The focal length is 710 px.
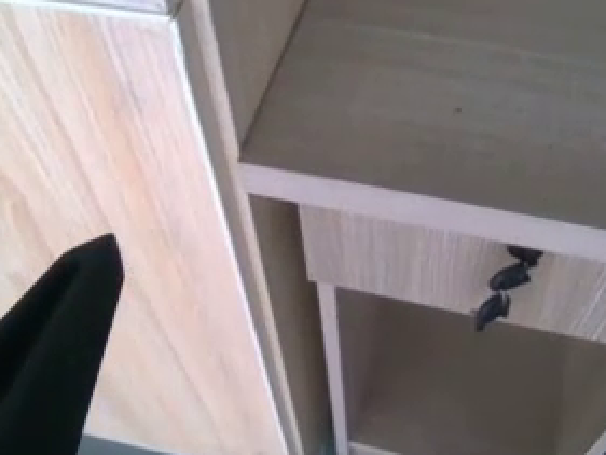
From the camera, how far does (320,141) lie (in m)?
0.428

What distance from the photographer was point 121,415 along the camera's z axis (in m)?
0.853

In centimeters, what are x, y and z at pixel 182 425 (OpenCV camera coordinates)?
(-14.6, 24.1, 83.7)

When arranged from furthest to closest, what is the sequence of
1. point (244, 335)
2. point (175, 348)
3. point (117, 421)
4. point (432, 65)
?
point (117, 421), point (175, 348), point (244, 335), point (432, 65)

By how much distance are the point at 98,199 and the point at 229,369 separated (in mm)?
249

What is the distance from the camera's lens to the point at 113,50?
353 millimetres

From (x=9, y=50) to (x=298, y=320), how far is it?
14.14 inches

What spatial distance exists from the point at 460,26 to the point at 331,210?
0.502ft

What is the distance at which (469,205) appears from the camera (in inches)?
15.58

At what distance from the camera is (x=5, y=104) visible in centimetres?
40.9

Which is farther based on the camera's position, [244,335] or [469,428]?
[469,428]

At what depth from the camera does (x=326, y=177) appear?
412mm

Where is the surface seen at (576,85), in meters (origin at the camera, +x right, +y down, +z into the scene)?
(0.173, -0.089, 0.446)

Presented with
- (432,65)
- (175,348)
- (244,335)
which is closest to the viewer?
(432,65)

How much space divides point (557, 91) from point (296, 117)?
0.164m

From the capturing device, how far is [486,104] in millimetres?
439

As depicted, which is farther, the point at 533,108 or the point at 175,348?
the point at 175,348

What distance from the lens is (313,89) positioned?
0.453 metres

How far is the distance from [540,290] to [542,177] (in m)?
0.095

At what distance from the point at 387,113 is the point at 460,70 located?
6.1cm

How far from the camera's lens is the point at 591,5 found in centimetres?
48.9

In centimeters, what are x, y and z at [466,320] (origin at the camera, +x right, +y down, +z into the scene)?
(23.8, 13.6, 100.5)

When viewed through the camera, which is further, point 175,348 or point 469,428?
point 469,428
